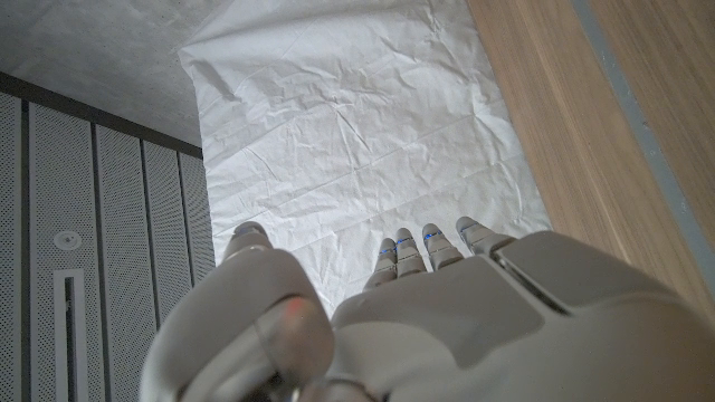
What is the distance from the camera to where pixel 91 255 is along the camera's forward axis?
1.037 m

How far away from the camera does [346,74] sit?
65.8cm

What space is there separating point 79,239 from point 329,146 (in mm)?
1156

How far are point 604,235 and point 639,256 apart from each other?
0.172ft

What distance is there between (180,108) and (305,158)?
44.65 inches

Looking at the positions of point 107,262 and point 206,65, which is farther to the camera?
point 107,262

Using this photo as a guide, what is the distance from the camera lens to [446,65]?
567mm

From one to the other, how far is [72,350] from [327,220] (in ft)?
3.661

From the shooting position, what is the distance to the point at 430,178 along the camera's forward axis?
22.05 inches

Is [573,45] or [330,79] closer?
[573,45]

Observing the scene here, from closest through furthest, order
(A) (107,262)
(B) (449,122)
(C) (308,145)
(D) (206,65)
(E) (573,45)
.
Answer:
(E) (573,45) < (B) (449,122) < (C) (308,145) < (D) (206,65) < (A) (107,262)

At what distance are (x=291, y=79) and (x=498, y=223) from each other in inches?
25.43

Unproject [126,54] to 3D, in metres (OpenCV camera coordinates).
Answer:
(-0.941, -0.594, 1.005)

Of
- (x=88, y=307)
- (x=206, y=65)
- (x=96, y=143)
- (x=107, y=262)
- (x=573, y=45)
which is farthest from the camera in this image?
(x=96, y=143)

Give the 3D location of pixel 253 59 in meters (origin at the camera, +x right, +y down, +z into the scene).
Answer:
(-0.333, -0.445, 0.780)

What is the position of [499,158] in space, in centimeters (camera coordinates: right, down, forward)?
(29.8, -10.8, 52.4)

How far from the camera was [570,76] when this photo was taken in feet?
1.037

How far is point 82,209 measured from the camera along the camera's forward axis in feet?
3.440

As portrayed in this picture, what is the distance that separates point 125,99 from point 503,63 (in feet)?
5.267

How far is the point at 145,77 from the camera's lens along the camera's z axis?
1.121m

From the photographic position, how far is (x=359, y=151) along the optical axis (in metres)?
0.621

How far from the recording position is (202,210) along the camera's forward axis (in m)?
1.611

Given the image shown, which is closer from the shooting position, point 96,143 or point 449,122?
point 449,122
